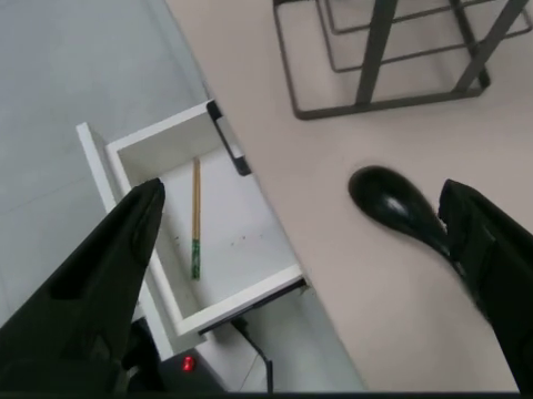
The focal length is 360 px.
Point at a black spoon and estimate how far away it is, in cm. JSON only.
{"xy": [388, 198], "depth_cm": 23.8}
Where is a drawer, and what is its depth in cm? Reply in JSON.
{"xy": [250, 267], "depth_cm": 65.7}
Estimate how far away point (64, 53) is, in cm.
121.9
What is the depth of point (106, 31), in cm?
122.6
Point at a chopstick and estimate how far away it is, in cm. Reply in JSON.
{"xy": [195, 173], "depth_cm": 70.7}
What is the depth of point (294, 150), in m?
0.274
